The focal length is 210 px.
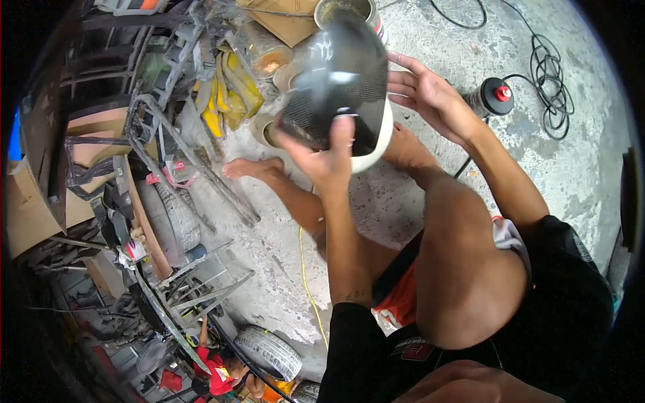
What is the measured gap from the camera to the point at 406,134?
0.47 m

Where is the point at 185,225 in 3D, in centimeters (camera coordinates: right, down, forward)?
(-86.9, 16.9, 111.1)

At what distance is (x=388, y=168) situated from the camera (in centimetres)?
64.8

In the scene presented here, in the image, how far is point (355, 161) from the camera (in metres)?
0.47

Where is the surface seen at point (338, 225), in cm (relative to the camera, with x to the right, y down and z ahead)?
(2.7, 4.2, 32.3)

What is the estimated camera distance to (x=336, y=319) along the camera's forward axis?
1.073 ft

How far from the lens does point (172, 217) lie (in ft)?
3.40

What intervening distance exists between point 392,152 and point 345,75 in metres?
0.32

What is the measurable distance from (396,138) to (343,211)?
0.28 meters

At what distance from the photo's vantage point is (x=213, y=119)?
0.83m

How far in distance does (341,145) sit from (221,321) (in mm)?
2116

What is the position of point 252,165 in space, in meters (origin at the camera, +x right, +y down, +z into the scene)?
(-0.246, -0.116, 0.700)

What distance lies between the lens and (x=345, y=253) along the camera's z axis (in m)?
0.34

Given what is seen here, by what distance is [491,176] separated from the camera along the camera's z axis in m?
0.23

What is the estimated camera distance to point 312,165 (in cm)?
26.9
